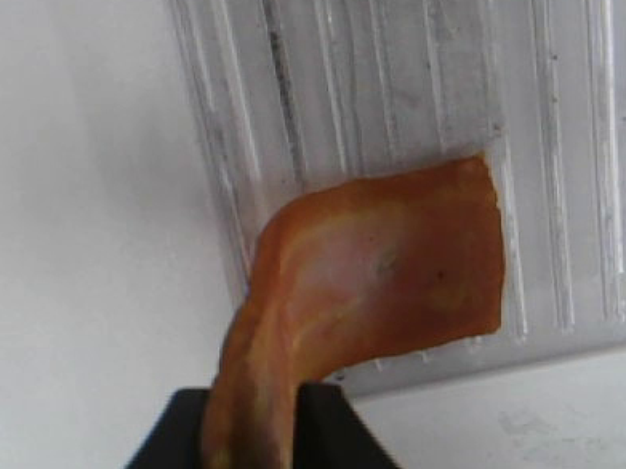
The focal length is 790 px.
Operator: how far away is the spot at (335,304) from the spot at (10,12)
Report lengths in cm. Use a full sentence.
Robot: The distance from the spot at (10,12) to the spot at (335,304) is 9.2 centimeters.
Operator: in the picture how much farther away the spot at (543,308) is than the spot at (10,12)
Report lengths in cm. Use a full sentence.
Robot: Depth-wise, the spot at (543,308) exceeds the spot at (10,12) by 3.5 centimeters.
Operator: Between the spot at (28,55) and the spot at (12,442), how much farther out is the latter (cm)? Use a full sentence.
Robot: Seen from the camera, the spot at (12,442) lies further off than the spot at (28,55) by about 2.8 centimeters.
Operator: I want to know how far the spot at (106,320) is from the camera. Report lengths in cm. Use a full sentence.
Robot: The range from the camera to the spot at (106,320) is 18.2 centimeters.
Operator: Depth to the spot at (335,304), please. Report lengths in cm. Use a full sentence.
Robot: The spot at (335,304) appears at a camera distance of 17.6 centimeters.
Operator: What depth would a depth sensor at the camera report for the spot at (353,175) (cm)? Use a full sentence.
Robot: The distance between the lens and the spot at (353,175) is 17.8 centimeters.
